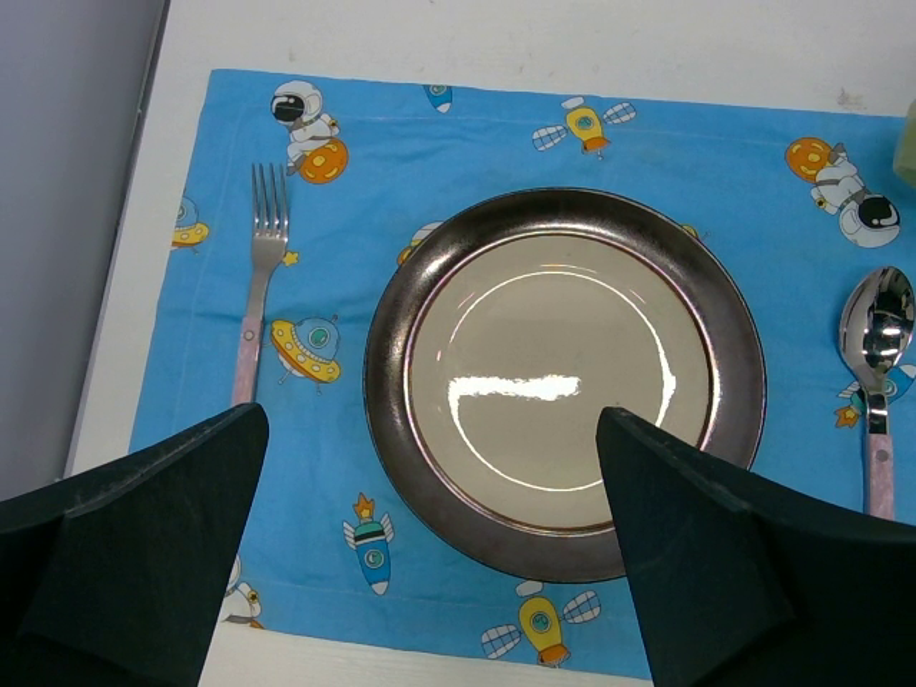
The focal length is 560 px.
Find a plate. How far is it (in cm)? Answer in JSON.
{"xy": [551, 307], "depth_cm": 33.5}
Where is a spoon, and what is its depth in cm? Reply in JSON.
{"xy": [876, 322], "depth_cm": 31.4}
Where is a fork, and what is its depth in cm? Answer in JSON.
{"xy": [268, 203], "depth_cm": 37.3}
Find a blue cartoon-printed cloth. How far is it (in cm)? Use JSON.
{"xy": [793, 196], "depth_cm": 34.9}
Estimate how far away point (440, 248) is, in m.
0.332
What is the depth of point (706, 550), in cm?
8.6
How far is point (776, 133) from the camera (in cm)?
35.8
